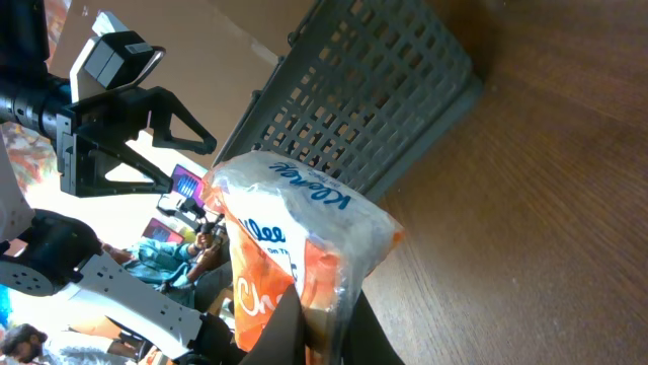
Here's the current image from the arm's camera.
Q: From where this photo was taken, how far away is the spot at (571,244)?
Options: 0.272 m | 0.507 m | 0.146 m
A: 0.272 m
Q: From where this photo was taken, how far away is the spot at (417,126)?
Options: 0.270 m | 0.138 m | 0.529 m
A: 0.529 m
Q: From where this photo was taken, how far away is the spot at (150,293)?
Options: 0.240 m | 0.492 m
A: 0.492 m
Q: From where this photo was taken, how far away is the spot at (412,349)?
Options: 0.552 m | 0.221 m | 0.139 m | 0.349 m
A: 0.349 m
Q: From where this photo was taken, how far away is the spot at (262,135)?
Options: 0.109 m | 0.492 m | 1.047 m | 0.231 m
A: 0.492 m
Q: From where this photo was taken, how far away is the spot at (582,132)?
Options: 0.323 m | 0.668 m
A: 0.323 m
